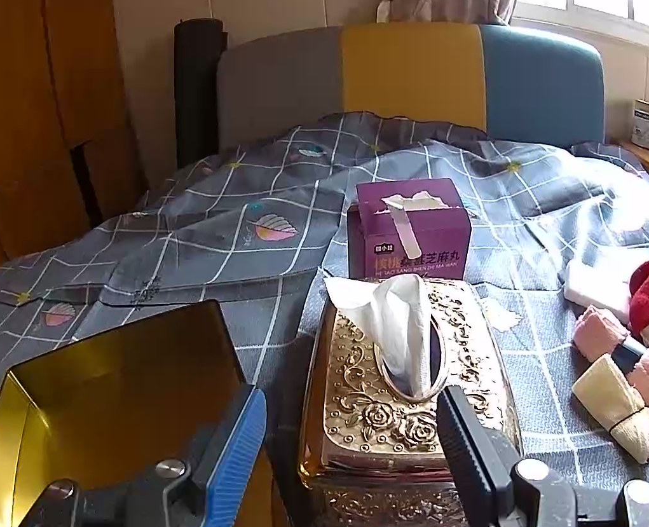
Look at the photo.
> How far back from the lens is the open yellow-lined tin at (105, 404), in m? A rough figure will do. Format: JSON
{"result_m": 0.34}
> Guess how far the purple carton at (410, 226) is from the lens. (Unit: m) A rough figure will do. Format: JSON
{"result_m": 0.31}
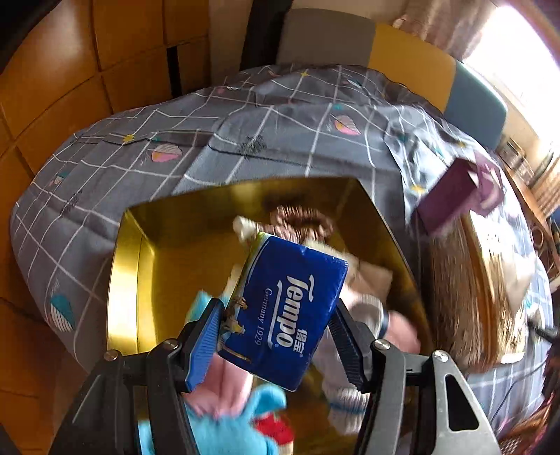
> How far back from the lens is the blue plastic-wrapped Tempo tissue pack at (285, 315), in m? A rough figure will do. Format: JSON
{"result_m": 0.10}
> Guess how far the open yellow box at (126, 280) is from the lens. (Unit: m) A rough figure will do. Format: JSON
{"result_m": 0.18}
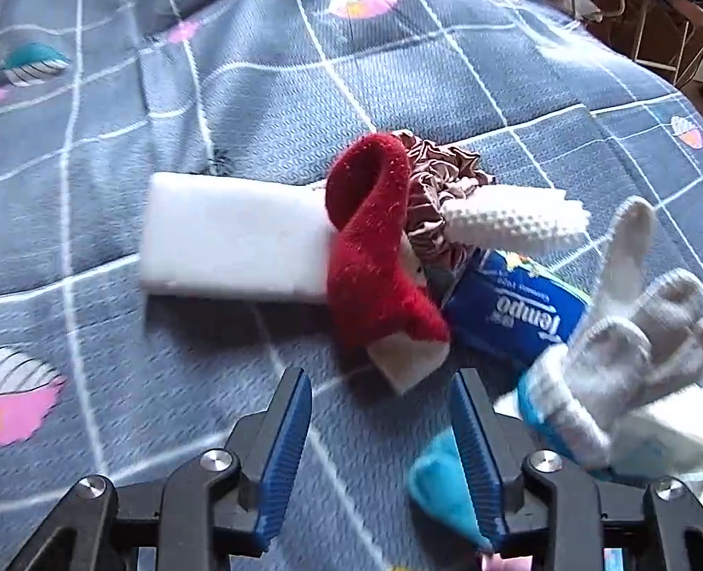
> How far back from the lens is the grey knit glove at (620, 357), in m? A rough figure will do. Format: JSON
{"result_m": 0.14}
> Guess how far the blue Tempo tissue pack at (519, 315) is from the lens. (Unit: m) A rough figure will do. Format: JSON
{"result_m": 0.19}
